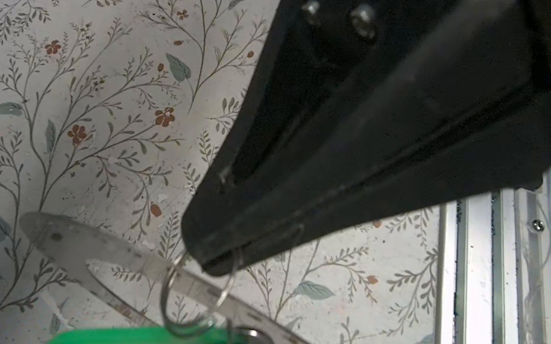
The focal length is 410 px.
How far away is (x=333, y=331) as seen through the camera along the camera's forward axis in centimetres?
31.9

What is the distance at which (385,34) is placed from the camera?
0.260 feet

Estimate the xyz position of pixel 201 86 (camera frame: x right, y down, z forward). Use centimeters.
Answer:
(-6.9, -7.5, 36.6)

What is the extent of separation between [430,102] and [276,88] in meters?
0.04

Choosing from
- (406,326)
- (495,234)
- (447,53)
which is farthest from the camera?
(495,234)

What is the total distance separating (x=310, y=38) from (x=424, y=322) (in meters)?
0.28

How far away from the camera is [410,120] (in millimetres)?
79

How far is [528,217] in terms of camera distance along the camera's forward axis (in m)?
0.38

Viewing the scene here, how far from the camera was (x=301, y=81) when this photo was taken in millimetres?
114

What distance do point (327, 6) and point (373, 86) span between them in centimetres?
3.4

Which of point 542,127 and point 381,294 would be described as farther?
point 381,294

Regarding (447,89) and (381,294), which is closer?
(447,89)

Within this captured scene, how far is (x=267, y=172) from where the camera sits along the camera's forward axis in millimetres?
89

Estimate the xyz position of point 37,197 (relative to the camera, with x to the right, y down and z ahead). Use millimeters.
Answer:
(-191, 19, 305)

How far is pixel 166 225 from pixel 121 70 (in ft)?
0.47

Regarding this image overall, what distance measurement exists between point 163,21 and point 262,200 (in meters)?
0.35

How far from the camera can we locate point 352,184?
3.42 inches

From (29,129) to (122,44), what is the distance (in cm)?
11.1

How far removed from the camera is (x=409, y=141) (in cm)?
8.2

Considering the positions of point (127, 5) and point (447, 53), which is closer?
point (447, 53)

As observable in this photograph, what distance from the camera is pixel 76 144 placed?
325 mm

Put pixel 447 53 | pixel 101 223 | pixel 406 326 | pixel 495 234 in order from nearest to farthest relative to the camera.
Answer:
pixel 447 53 → pixel 101 223 → pixel 406 326 → pixel 495 234

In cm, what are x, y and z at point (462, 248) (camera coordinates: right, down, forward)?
(15.1, 5.7, 36.5)
